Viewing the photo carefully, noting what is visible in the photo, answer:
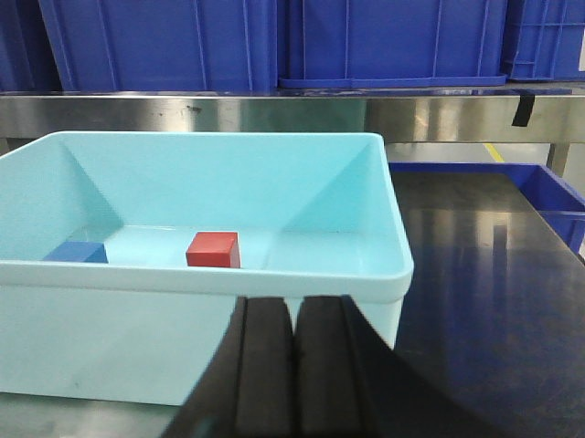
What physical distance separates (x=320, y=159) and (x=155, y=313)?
23.3 cm

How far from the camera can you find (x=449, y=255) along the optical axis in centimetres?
41.8

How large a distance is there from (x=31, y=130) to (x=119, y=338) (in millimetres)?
498

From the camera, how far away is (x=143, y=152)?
44.0cm

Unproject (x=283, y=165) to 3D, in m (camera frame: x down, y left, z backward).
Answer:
(-0.036, 0.011, -0.430)

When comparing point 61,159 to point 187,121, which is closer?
point 61,159

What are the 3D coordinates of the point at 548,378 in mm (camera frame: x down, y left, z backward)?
(109, -157, -284)

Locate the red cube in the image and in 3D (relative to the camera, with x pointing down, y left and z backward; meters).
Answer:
(213,249), at (0.034, 0.060, -0.335)

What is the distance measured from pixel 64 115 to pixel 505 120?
567 mm

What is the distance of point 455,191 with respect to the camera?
547 mm

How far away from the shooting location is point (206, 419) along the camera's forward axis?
0.233 feet

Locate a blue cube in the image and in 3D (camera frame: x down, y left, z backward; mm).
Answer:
(75,252), at (38, 170, -353)

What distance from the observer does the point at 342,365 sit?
8.4cm

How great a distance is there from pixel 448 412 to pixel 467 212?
456mm

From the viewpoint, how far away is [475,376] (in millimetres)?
287

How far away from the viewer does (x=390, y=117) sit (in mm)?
562

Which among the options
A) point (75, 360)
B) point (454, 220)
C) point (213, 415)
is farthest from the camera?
point (454, 220)

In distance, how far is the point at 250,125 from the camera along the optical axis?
587 mm

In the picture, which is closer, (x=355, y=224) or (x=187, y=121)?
(x=355, y=224)

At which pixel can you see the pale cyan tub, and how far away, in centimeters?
(211, 278), 22.1 centimeters
